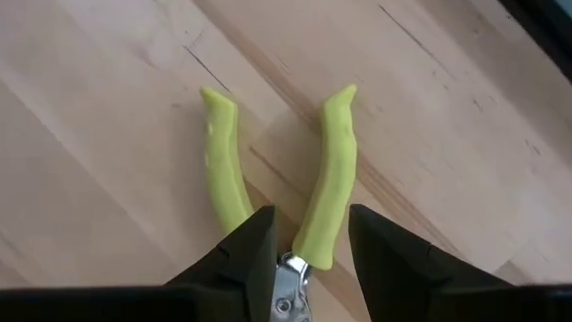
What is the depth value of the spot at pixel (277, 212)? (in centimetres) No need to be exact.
roughly 15 cm
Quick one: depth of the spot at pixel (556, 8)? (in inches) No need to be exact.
roughly 5 in
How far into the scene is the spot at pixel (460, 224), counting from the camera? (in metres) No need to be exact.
roughly 0.14 m
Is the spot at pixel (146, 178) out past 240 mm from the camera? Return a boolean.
false
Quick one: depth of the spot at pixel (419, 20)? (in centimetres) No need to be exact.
roughly 14 cm
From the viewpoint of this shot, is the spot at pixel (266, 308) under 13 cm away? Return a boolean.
true
